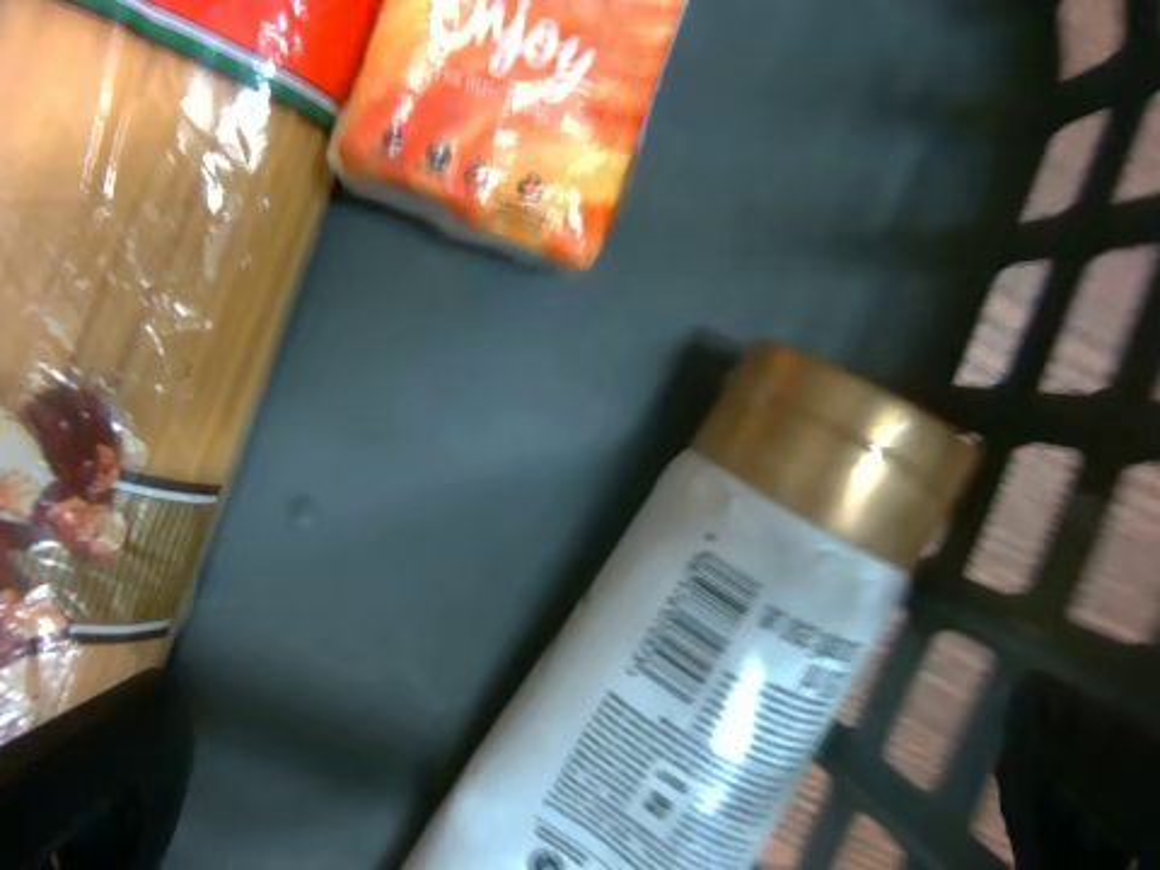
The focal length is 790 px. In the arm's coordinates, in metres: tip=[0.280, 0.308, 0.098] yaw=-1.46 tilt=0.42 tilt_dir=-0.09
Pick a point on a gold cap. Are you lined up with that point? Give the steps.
Gold cap: pixel (834, 448)
Where the gripper would land: (546, 573)
Error right in the image: about 0.048 m
Error up in the image: about 0.030 m
Image right, in the arm's axes = (cos(yaw), sin(yaw)) = (cos(-1.46), sin(-1.46)) = (0.111, -0.994)
Image up, in the arm's axes = (-sin(yaw), cos(yaw)) = (0.994, 0.111)
Move = error right * image right + error up * image up = 0.048 * (0.111, -0.994) + 0.030 * (0.994, 0.111) = (0.035, -0.044) m
Goal = tip + move = (0.280, 0.308) + (0.035, -0.044) = (0.315, 0.264) m
Distance to move = sqrt(0.035^2 + (-0.044)^2) = 0.056 m
Lined up (within 0.02 m)? 0.056 >= 0.02, so no
